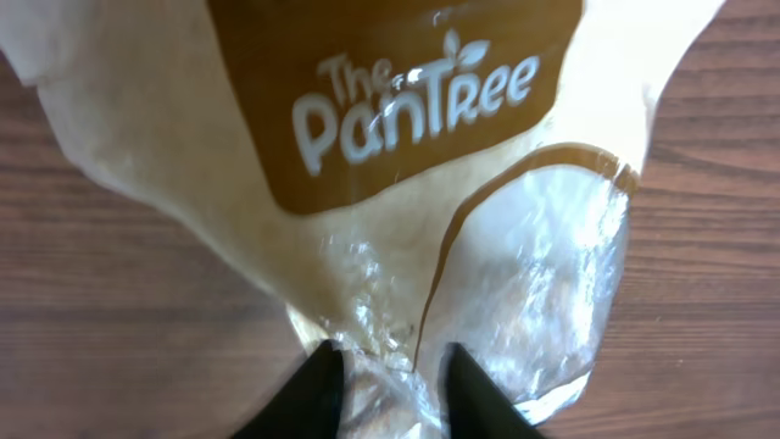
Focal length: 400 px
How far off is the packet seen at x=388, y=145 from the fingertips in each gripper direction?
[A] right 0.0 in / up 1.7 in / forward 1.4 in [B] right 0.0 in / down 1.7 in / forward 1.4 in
A

